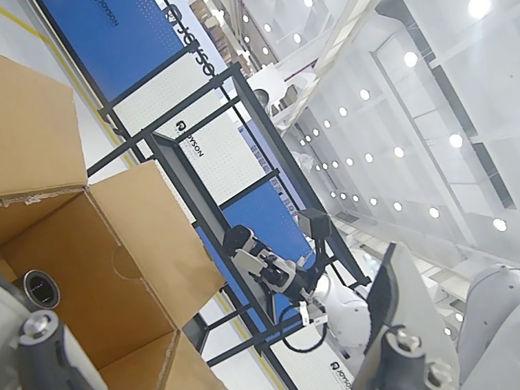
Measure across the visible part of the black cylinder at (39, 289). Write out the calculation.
Actual span ≈ 5.4 cm
Opposite edges: (24, 274), (56, 306)
Span in pixels = √((56 - 24)² + (306 - 274)²) = 45 px
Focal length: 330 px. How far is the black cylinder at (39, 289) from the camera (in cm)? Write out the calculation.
Depth = focal length × actual span / span in pixels = 330 × 5.4 / 45 = 39.6 cm
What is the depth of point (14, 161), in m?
0.283
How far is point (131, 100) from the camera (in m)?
3.096
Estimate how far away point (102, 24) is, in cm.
289.7
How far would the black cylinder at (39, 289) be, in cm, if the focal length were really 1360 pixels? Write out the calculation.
Depth = focal length × actual span / span in pixels = 1360 × 5.4 / 45 = 163.2 cm
